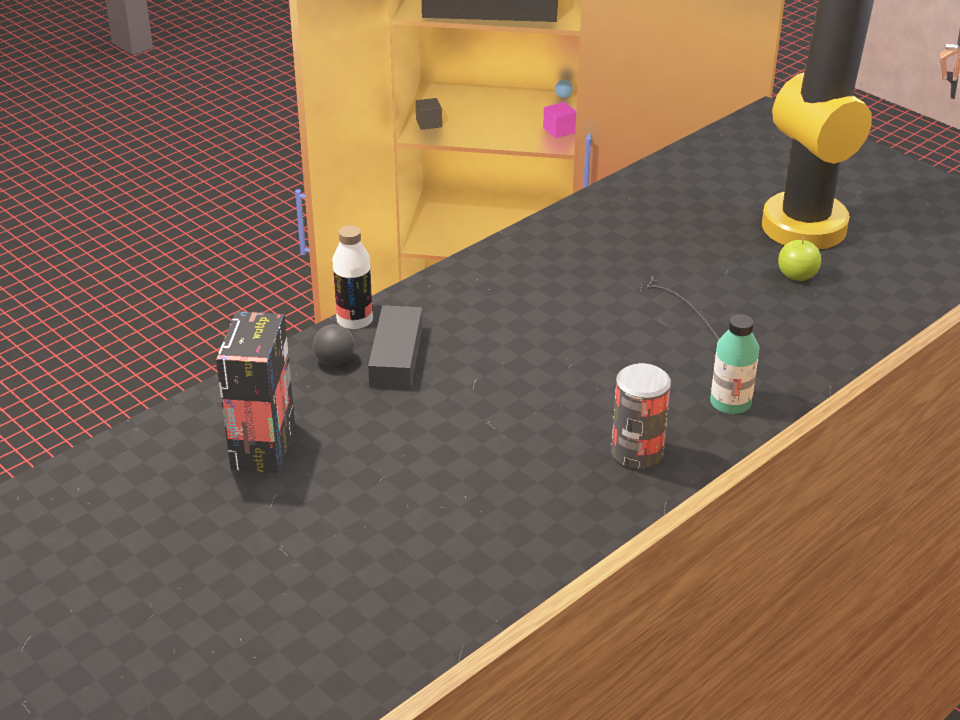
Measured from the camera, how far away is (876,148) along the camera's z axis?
2.499m

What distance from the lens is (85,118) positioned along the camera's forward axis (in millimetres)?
4384

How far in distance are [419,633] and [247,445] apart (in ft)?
1.147

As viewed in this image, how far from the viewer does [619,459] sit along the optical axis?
1.841 m

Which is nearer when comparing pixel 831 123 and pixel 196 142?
pixel 831 123

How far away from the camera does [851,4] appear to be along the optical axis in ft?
6.677

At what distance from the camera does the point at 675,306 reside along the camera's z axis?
6.970ft

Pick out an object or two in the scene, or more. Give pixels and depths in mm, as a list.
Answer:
- ball (333,345): 1972 mm
- can (640,416): 1785 mm

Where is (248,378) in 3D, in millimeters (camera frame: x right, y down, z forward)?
(-275, 22, 1746)

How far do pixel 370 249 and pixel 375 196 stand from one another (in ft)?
0.378

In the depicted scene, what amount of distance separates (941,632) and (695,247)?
73.8cm

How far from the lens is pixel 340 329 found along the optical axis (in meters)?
1.984

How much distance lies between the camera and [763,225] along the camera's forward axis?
7.491 ft

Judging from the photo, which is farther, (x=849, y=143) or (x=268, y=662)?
(x=849, y=143)

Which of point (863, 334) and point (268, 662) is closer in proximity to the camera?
point (268, 662)

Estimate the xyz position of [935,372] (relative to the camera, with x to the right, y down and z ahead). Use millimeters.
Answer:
(566, 16, 1828)

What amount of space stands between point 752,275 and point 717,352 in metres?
0.330

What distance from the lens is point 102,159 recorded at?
4187mm
